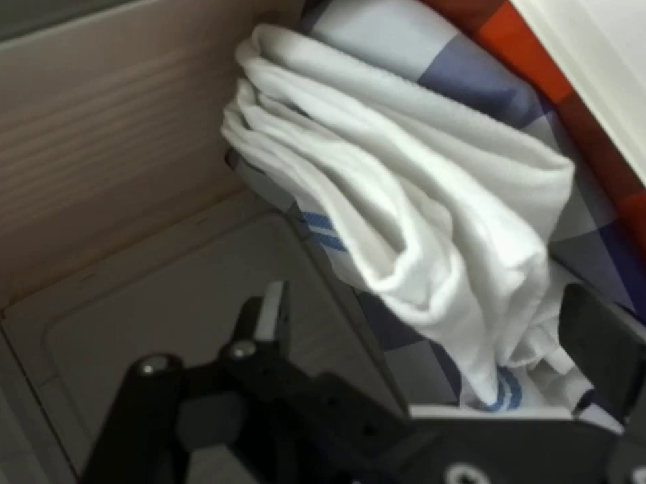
Question: Compare the spot at [420, 224] with the spot at [350, 318]: which one is closer to the camera?
Answer: spot at [420, 224]

Question: How far away does the spot at [564, 337] sit from the point where this was shot? (in centimetres) No need to be exact.
Answer: 16

Question: Need to know how much deeper the spot at [326, 343] is than the spot at [432, 46]. (in centimetres) No need to be exact.
Answer: 20

Question: Estimate how far from the lens the spot at [590, 118] is. (in centimetres) No need to be exact.
Answer: 16

Question: Between the spot at [420, 224] and the spot at [350, 318], what's the distance? (in centimetres) No need to be exact.
Answer: 28

